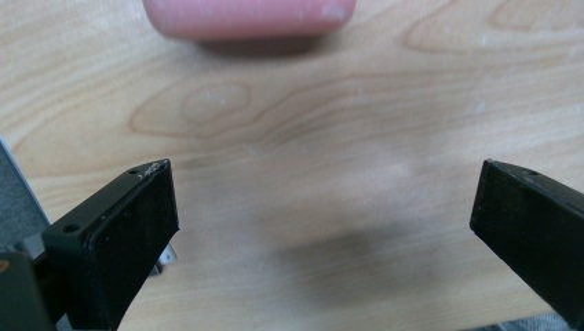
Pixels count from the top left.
camera to the soap near <248, 17> distance pls
Around 2.8 inches.
How far back from the lens is the spot at <261, 257>?
Around 5.0 inches.
Between the spot at <261, 257> and the soap near <248, 17>, what's the distance?
Around 3.7 inches.
Which is nearer to the camera, would you say: the spot at <338, 105> or the spot at <236, 36>?
The spot at <236, 36>.
What's the length of the vector from the spot at <236, 36> to the spot at <449, 302>?
Around 5.5 inches.
